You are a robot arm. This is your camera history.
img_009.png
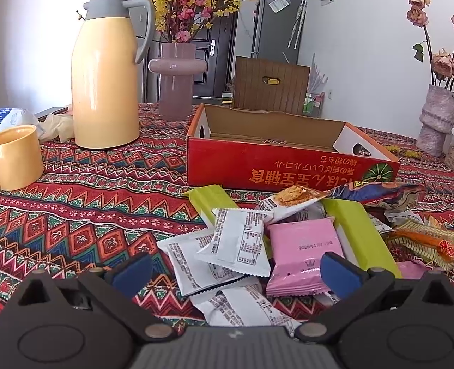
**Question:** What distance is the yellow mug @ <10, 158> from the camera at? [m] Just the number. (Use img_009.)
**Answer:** 0.286

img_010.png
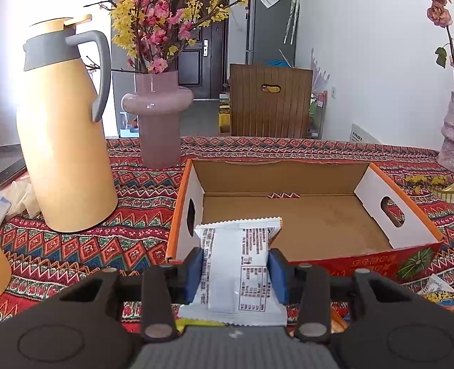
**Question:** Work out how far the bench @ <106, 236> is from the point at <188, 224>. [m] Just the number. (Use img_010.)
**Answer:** 0.139

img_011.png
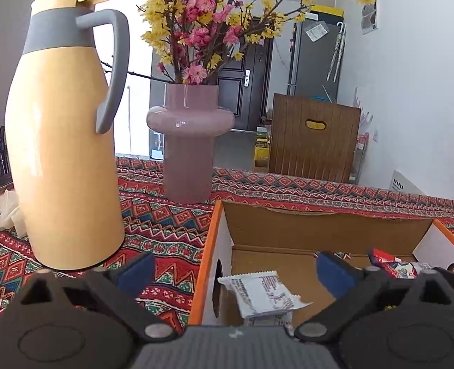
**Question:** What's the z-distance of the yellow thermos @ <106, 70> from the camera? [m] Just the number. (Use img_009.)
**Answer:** 0.398

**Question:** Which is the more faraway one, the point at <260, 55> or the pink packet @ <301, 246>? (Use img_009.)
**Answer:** point at <260, 55>

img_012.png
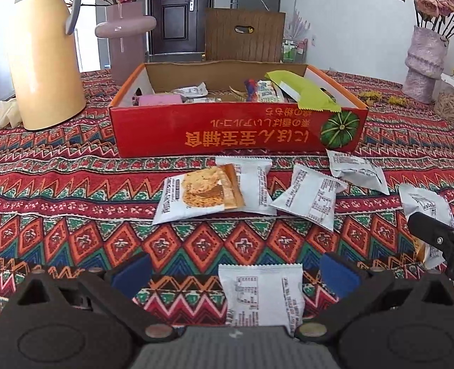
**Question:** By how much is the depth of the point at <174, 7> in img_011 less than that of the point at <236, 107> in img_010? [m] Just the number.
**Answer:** 0.949

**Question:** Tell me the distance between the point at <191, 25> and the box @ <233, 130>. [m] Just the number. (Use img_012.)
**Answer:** 4.734

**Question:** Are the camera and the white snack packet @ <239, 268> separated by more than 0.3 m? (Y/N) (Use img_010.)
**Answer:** N.

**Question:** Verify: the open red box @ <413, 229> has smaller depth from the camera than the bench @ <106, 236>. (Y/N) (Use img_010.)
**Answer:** Y.

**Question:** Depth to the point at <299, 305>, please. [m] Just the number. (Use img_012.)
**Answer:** 0.157

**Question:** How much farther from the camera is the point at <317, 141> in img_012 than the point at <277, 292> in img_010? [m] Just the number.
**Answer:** 0.223

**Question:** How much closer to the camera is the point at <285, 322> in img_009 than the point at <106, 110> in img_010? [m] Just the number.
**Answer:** 2.474

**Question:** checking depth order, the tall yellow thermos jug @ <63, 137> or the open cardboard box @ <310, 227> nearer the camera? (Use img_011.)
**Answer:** tall yellow thermos jug

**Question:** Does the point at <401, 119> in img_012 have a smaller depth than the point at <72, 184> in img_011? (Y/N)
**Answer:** N.

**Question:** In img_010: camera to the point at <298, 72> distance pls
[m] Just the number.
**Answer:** 1.140

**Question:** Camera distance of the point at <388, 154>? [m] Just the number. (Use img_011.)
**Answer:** 1.483

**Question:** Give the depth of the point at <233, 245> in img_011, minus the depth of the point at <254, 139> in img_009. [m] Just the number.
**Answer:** -0.228

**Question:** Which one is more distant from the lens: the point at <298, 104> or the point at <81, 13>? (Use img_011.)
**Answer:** point at <298, 104>

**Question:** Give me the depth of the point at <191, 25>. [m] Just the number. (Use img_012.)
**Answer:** 4.077

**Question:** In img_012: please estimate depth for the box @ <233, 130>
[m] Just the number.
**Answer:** 0.306

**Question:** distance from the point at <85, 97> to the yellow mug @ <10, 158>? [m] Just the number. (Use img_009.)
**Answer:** 0.180

